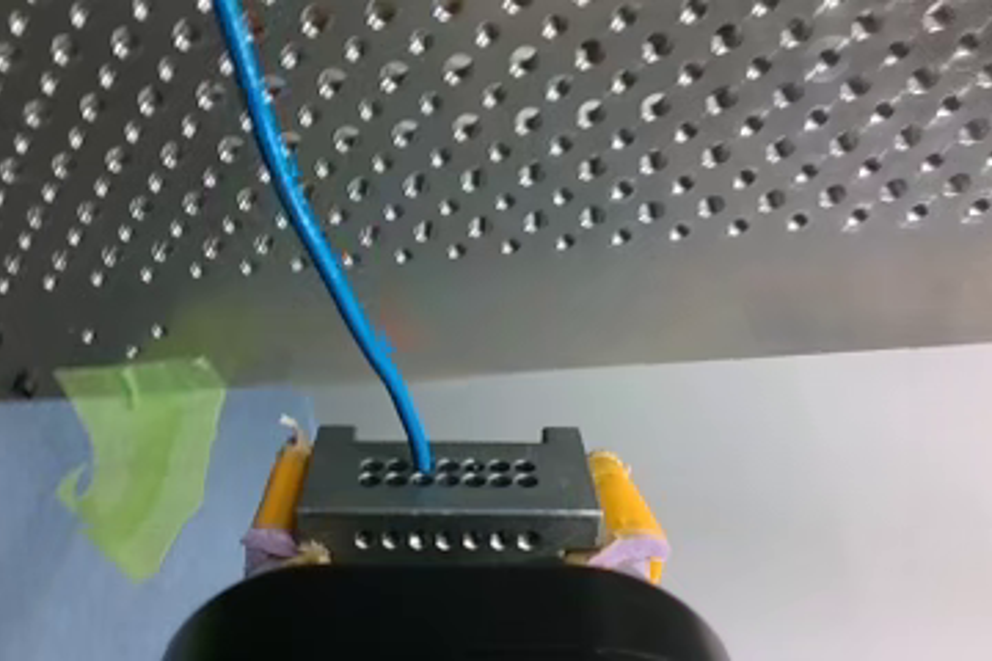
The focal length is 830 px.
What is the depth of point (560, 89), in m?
0.26
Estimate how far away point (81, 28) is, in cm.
25.4
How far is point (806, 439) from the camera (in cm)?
50.6
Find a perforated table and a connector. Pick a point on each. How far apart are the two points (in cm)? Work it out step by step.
Perforated table: at (704, 152), depth ≈ 27.4 cm
Connector: at (450, 530), depth ≈ 11.1 cm
Offset across the image ≈ 12.4 cm
Depth offset = 27.4 − 11.1 = 16.3 cm
Straight-line distance = √(offset across the image² + depth offset²) = √(12.4² + 16.3²) = 20.5 cm
